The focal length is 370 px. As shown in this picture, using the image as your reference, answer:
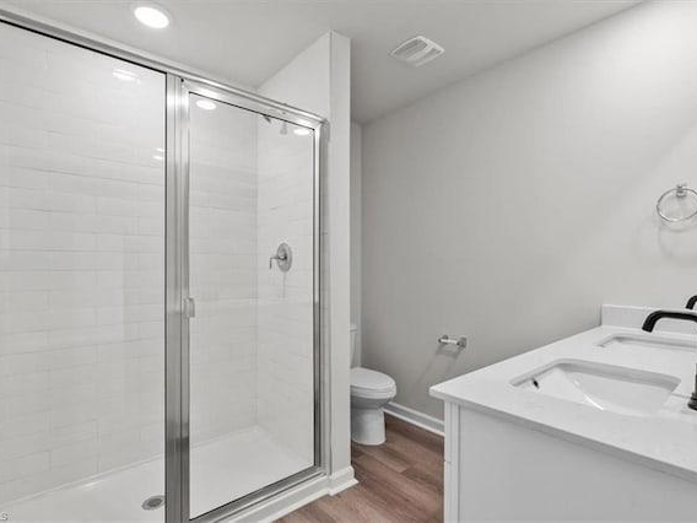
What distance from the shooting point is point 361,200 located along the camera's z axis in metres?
3.16

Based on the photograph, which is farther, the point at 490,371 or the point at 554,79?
the point at 554,79

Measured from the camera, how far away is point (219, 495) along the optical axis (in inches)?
63.9

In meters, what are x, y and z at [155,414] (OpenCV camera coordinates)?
(-1.05, 0.83, 2.00)

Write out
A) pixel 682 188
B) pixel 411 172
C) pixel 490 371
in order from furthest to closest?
1. pixel 411 172
2. pixel 682 188
3. pixel 490 371

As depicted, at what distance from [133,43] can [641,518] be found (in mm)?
2768

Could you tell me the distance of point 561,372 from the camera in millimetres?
1214

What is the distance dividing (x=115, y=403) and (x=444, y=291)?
2.04 meters

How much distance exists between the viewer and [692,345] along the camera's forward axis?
4.60 ft

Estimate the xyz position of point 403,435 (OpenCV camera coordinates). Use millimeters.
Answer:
(367, 1171, 2501)

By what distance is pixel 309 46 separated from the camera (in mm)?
2073

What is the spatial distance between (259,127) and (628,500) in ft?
6.05

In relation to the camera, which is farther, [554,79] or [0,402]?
[554,79]

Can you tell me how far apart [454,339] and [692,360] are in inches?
52.3

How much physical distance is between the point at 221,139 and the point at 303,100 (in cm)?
65

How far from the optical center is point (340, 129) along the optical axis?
200 centimetres

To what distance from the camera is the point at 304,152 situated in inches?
76.7

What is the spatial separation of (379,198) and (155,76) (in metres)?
1.79

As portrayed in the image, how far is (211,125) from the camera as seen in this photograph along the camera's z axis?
1.67 meters

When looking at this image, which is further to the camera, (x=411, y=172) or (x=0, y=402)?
(x=411, y=172)

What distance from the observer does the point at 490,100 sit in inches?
89.5

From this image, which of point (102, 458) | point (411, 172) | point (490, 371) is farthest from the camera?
point (411, 172)

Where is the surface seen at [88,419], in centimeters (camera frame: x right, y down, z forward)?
(-134, 81, 190)
